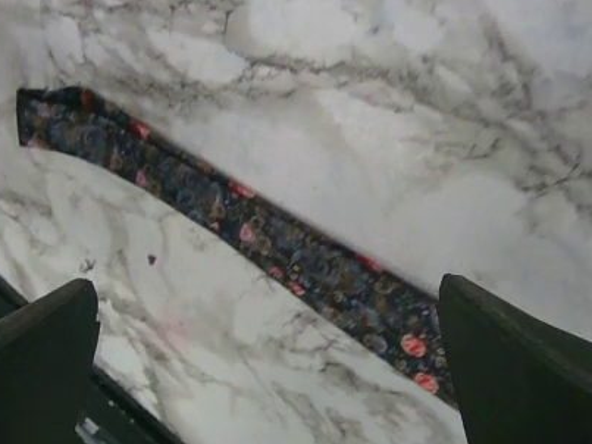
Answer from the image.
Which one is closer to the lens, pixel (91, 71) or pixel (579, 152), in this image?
pixel (579, 152)
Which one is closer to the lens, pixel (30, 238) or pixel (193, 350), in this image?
pixel (193, 350)
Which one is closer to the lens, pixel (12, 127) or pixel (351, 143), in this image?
pixel (351, 143)
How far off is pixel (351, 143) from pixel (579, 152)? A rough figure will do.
10 cm
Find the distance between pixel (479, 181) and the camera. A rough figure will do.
26 cm
